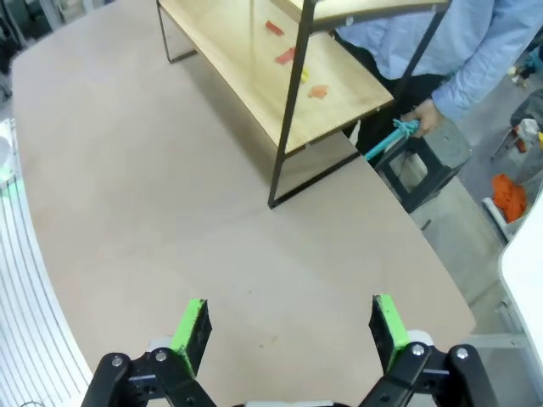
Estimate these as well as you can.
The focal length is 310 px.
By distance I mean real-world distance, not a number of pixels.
The Euclidean distance from point (430,81) to point (313,301) measures 591 mm.
Point (386,179) lies at roughly 1526 mm from the camera.
Comparing how far point (430,81) and point (51,16) are from the camera, the farther is point (51,16).
In camera coordinates, point (313,301) has a depth of 452 mm.
